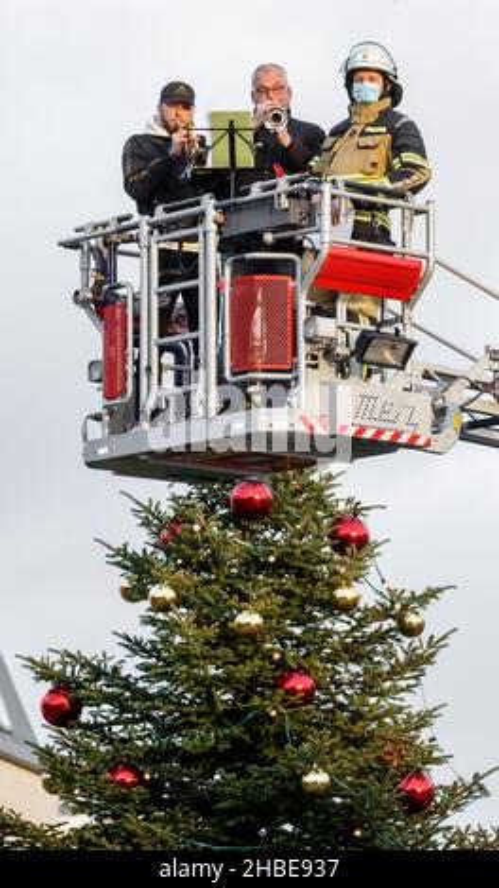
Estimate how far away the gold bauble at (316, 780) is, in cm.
2531.2
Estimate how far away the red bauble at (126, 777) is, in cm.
2648.4
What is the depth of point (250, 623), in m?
24.859
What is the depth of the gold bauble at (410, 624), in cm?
2645.3
